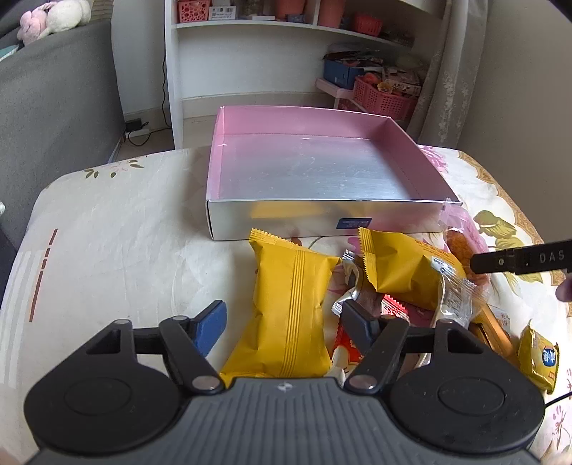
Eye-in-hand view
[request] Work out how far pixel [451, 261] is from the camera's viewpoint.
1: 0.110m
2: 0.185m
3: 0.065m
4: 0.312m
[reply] 2
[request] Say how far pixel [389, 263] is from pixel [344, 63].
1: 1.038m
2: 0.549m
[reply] 1
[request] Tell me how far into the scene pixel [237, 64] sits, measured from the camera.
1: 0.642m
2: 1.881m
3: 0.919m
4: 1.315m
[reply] 3
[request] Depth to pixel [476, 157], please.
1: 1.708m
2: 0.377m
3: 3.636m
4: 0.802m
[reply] 4
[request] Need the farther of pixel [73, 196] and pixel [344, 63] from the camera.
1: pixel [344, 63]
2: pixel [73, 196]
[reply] 1
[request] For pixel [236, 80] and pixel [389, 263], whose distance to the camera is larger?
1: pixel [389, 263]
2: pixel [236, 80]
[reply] 2
